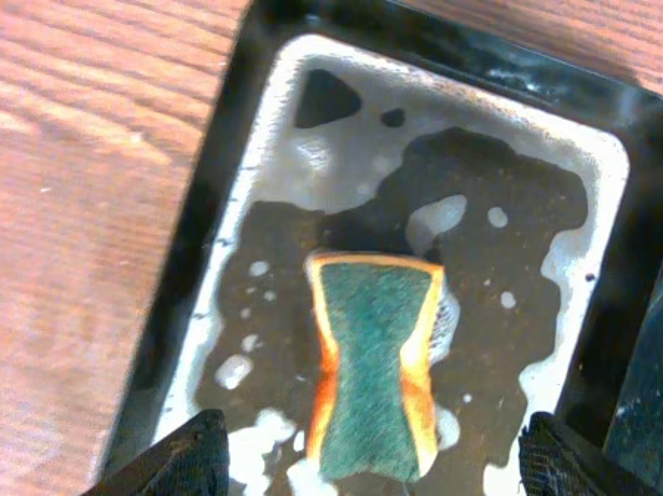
- fingertip-to-sponge at [377, 290] distance: 10.2 cm.
- fingertip-to-tray at [409, 139] distance: 15.6 cm.
